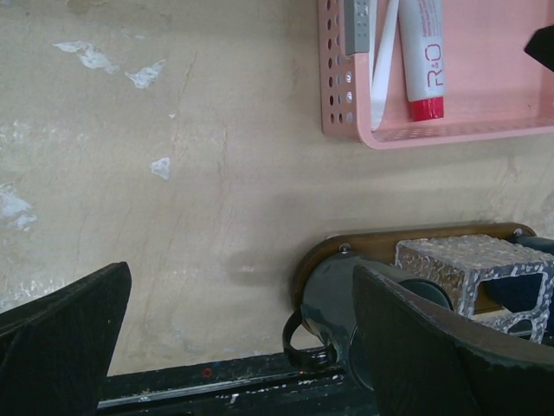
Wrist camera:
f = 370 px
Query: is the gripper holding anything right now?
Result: no, its jaws are open and there's nothing between them.
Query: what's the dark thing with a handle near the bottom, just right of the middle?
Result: a dark mug lying on its side
Query: What is the direct line distance between pixel 534,338 and the brown tray at 371,244? (Unit: centimeters) A rough figure will do.
Result: about 16 cm
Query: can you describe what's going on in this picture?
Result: a gripper with dark jaws is over a worn, scuffed beige surface with some peeling patches. there's a pink plastic basket with a tube and a white stick-like item in it at the top right. at the bottom right, a dark mug lies on its side on a brown tray, next to a box-like thing with a mottled grey and white pattern and cutouts.
